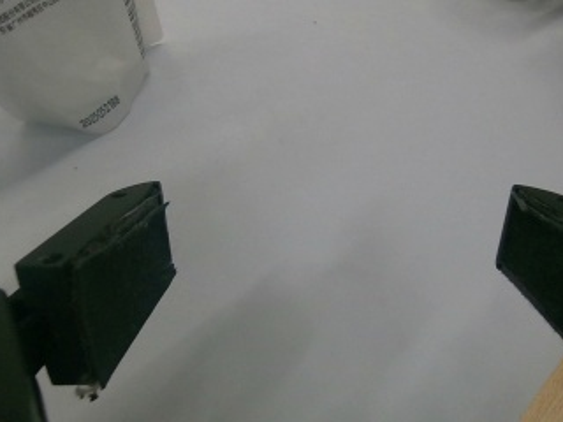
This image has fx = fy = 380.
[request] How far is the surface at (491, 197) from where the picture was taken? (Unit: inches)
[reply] ~7.0 inches
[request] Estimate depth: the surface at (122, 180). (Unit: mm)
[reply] ~166 millimetres
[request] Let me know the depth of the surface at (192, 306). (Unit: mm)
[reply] ~138 millimetres
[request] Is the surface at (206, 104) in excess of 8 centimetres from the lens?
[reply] yes
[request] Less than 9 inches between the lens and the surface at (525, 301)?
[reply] yes
